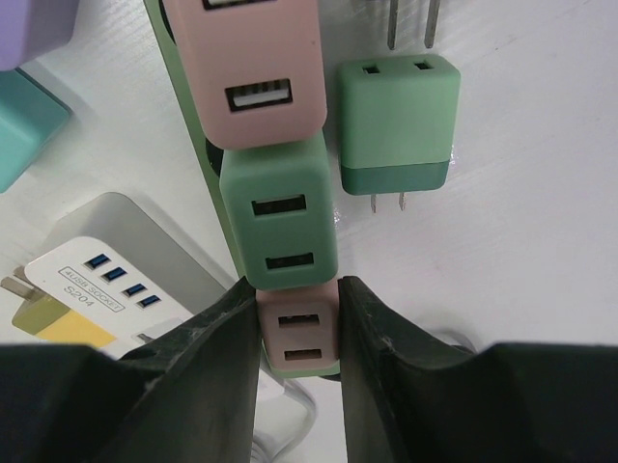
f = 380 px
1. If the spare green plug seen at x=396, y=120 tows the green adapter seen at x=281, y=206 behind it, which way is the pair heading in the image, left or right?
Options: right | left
right
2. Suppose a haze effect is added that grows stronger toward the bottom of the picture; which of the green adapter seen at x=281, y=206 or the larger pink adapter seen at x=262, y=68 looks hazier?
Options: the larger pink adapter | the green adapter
the green adapter
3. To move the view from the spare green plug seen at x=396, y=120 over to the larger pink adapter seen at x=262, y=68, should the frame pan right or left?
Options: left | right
left
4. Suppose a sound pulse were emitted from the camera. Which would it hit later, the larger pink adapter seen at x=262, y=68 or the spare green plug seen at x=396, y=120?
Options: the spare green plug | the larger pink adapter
the spare green plug
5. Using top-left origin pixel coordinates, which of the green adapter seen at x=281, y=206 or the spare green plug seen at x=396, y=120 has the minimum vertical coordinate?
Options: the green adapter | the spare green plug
the spare green plug
